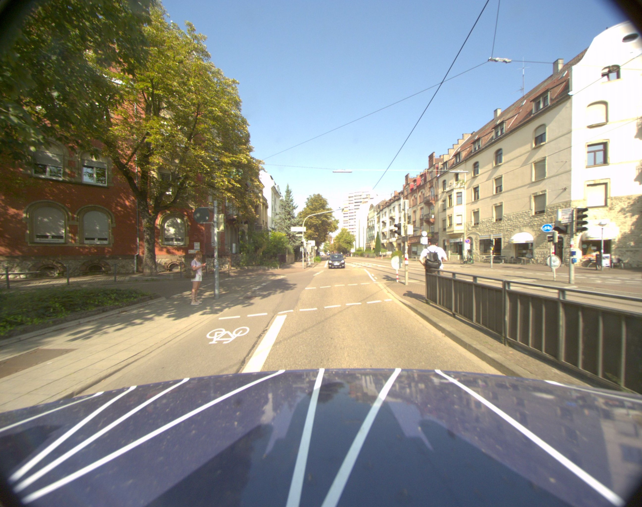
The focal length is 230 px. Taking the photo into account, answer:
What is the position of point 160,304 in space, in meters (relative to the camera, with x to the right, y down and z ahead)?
(-5.46, 1.65, 7.63)

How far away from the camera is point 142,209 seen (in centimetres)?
1391

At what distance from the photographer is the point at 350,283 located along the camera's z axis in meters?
12.4

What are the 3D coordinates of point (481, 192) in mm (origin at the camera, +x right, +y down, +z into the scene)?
(21564, -8617, 30442)

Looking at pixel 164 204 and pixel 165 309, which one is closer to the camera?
pixel 165 309

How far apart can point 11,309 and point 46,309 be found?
447 millimetres

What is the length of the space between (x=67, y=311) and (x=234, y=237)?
22.0 metres

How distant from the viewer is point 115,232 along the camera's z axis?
1592 centimetres

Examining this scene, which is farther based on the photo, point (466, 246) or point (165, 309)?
point (466, 246)

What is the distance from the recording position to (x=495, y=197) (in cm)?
2821

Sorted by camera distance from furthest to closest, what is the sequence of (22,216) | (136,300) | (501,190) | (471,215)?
(471,215)
(501,190)
(22,216)
(136,300)

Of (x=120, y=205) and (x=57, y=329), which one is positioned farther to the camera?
(x=120, y=205)

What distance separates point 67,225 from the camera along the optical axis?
14.5 metres

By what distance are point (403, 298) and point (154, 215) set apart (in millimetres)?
15525

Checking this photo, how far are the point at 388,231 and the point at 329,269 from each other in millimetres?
50425

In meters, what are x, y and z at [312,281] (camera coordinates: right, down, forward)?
(-0.55, 1.48, 13.25)

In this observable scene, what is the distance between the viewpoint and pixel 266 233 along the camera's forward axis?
30.9 meters

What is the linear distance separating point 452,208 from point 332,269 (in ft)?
82.8

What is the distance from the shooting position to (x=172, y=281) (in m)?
13.4

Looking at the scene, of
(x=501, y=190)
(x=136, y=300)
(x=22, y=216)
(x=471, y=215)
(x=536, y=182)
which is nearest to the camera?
(x=136, y=300)

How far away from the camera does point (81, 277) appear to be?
583 inches

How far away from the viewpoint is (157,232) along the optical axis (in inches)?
674

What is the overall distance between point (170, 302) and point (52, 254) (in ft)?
42.3
